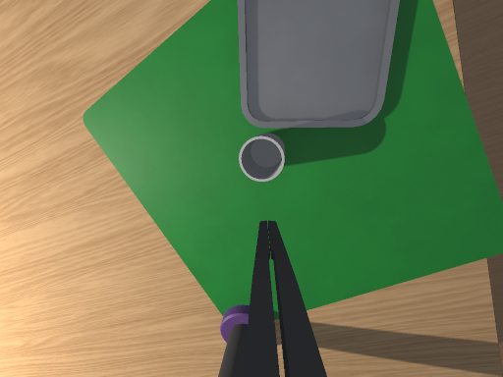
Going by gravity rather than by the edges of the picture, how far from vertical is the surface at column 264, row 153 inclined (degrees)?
90 deg
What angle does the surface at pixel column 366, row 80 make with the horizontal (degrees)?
0 deg
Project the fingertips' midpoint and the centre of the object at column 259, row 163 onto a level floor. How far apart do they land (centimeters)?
2.6 centimetres
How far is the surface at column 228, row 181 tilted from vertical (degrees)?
90 deg
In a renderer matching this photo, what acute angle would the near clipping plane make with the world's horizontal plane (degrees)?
21 deg
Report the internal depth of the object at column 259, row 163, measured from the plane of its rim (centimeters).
5.5 centimetres
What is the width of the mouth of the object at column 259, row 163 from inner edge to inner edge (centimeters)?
4.4 centimetres
